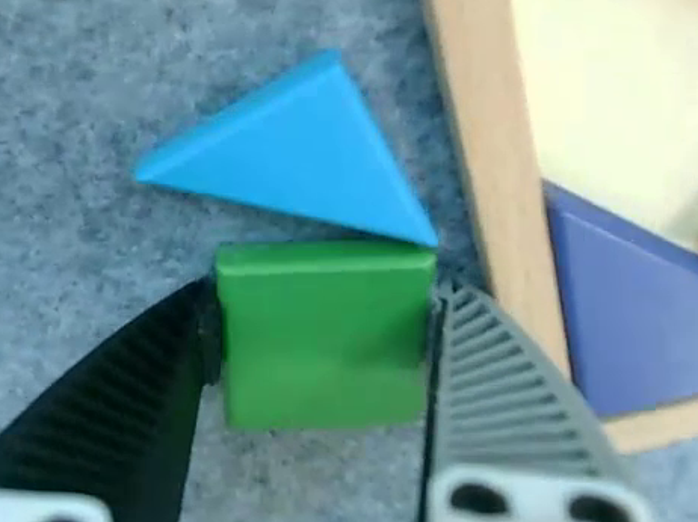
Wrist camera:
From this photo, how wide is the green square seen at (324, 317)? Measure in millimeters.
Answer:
Around 33 millimeters across.
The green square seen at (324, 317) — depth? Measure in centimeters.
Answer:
It's roughly 11.2 centimeters from the lens.
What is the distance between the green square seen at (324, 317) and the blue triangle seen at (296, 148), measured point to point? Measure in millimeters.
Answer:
Estimated: 31 millimeters.
